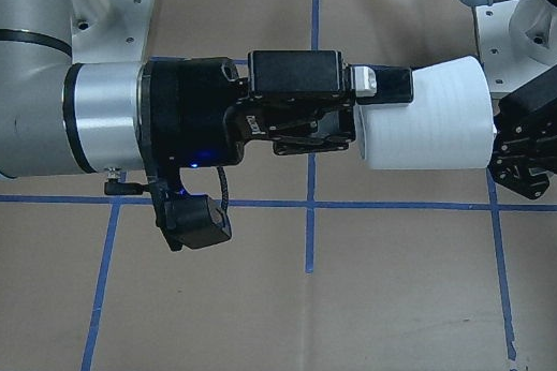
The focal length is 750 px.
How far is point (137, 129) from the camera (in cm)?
50.1
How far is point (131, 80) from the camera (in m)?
0.498
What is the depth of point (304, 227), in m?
0.952
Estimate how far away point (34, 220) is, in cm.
94.0
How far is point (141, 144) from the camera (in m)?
0.507
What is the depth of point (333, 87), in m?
0.465
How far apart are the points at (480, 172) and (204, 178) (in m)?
0.368
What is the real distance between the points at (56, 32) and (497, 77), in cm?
70.2
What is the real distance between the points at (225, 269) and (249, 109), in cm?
44.5
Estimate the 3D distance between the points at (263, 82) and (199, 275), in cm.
49.1
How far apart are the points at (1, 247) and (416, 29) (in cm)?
65.6
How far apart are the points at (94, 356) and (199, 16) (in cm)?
56.2
